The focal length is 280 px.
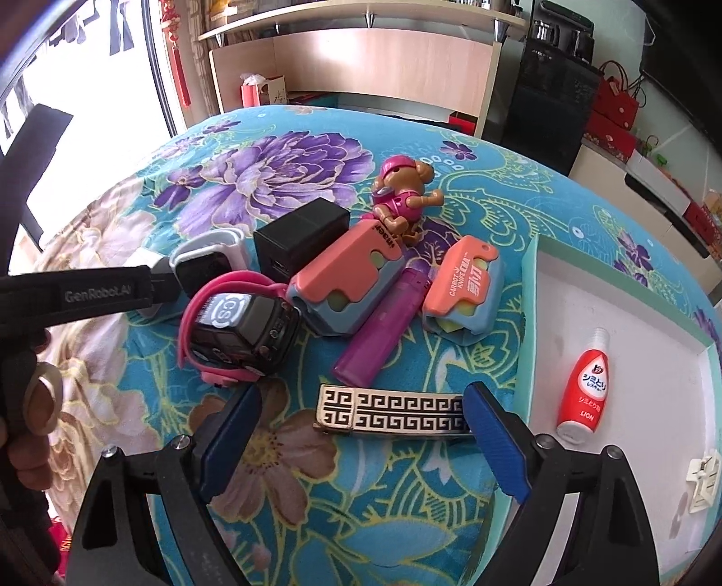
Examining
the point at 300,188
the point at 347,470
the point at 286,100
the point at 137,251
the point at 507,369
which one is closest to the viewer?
the point at 347,470

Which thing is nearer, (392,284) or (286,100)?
(392,284)

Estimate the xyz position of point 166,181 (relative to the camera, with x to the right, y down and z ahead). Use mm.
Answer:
(-221, -147, 234)

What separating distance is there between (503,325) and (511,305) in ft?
0.061

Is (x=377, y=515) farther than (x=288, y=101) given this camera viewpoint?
No

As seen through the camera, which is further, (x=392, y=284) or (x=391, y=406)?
(x=392, y=284)

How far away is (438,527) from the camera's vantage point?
91 millimetres

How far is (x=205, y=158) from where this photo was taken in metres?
0.264

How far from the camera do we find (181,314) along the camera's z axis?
14.9 centimetres

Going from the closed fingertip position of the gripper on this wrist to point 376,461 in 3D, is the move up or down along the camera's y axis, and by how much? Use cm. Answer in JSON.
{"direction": "down", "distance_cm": 3.1}

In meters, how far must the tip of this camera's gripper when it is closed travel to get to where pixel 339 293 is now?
0.047

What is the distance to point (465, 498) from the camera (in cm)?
9.8

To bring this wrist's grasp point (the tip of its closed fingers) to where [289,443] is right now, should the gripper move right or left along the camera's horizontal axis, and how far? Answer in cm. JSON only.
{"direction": "left", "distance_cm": 3.3}

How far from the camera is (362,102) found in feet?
4.316

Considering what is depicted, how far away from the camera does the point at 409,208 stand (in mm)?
176

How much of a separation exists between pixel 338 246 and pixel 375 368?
0.212 feet

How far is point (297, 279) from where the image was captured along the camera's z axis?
12.7cm

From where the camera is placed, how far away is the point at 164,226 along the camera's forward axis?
201 mm

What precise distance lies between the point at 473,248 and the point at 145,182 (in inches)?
14.03

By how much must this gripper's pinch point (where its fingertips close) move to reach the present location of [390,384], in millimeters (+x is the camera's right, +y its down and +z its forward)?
(14, 0, 3)

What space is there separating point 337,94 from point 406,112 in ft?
1.472

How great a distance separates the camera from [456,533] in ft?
0.290

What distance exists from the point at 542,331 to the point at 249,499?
18.5cm

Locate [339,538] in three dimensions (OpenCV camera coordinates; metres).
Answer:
(-0.009, 0.098, 0.089)

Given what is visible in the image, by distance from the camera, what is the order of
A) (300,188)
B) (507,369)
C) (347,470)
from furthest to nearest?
(300,188)
(507,369)
(347,470)

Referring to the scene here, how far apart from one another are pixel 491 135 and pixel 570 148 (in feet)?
1.207

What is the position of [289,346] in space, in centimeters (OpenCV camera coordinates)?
(-2.9, 1.5, 11.1)
